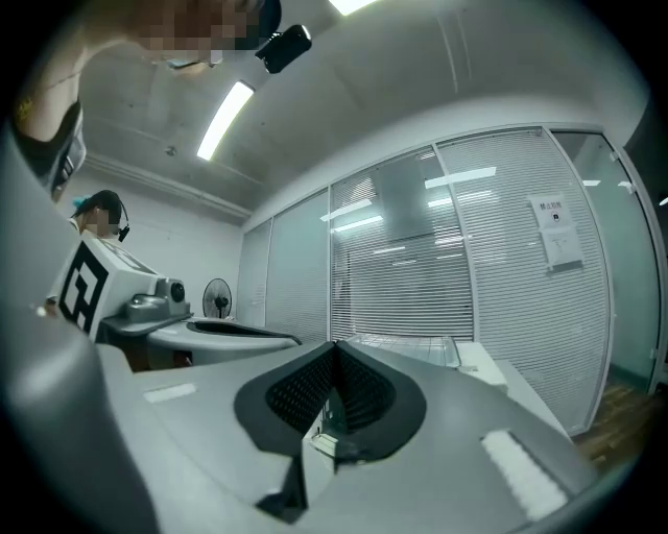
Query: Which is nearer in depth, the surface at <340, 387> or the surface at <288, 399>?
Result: The surface at <288, 399>.
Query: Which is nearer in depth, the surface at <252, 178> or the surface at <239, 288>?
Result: The surface at <252, 178>.
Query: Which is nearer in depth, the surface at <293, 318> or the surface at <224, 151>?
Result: The surface at <293, 318>.
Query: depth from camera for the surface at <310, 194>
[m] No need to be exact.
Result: 1.7 meters.
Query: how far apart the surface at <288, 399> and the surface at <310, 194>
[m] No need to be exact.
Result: 1.9 meters.
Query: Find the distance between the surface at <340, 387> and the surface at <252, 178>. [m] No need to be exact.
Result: 2.9 meters.
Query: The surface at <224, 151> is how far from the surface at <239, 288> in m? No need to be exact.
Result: 2.4 meters.
